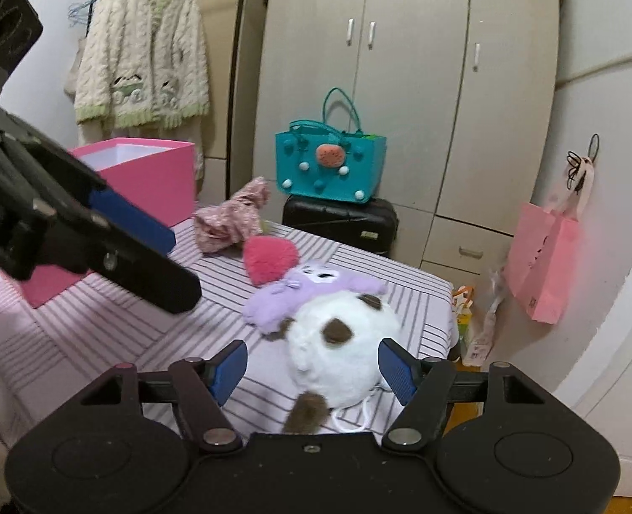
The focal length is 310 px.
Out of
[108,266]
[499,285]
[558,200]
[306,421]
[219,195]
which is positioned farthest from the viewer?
[219,195]

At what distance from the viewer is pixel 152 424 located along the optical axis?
52mm

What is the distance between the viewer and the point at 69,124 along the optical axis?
3.724 ft

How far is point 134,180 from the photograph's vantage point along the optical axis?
1.052 ft

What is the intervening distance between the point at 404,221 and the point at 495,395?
111.5cm

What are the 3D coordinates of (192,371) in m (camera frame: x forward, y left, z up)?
(0.084, 0.037, -0.034)

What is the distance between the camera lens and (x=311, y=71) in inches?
38.13

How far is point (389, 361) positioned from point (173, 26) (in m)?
1.354

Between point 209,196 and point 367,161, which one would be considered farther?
point 209,196

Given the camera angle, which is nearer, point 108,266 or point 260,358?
point 108,266

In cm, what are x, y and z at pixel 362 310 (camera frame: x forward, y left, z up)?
(19.0, -2.8, -3.3)

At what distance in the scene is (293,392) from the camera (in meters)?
0.204

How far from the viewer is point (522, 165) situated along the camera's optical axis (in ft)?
2.961

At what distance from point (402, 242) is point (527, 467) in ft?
3.847

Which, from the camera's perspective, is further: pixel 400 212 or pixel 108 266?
pixel 400 212

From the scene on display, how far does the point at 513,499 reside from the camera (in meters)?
0.030

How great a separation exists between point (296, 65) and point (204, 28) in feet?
1.752

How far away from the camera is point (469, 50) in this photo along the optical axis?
78.9 centimetres

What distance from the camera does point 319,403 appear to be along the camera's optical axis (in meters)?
0.175

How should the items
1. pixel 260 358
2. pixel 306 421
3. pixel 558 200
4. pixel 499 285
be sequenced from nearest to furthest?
pixel 306 421 → pixel 260 358 → pixel 558 200 → pixel 499 285

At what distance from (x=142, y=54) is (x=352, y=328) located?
1187 millimetres

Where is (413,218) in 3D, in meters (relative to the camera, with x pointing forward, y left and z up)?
(1.114, -0.361, 0.146)

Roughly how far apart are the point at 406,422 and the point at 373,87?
109.0 cm
